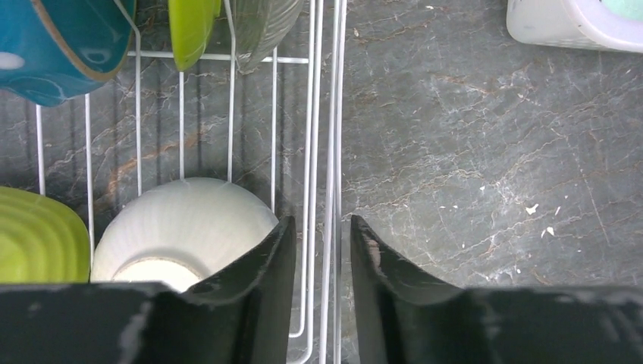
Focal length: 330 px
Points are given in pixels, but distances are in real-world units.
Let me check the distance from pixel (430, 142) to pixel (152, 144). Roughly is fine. 21 centimetres
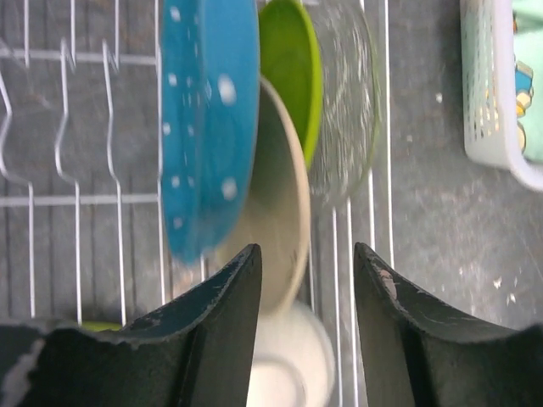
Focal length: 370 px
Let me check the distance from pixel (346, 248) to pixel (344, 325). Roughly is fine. 7 centimetres
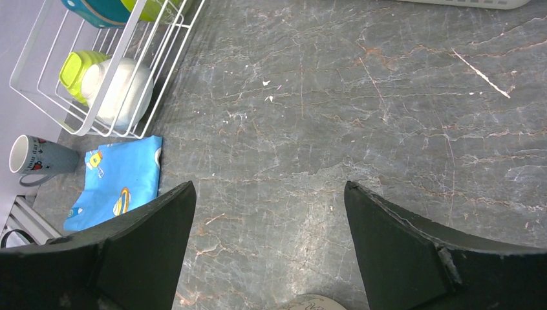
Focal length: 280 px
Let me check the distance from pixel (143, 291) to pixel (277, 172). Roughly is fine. 25 centimetres
